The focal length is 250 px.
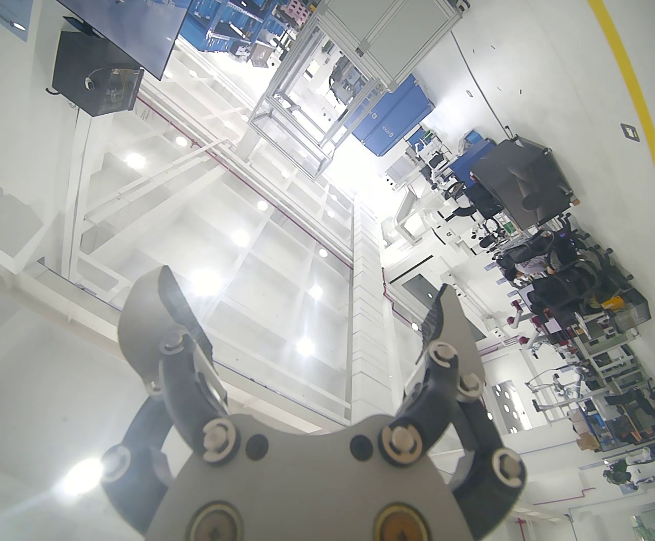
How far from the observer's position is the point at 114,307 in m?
2.094
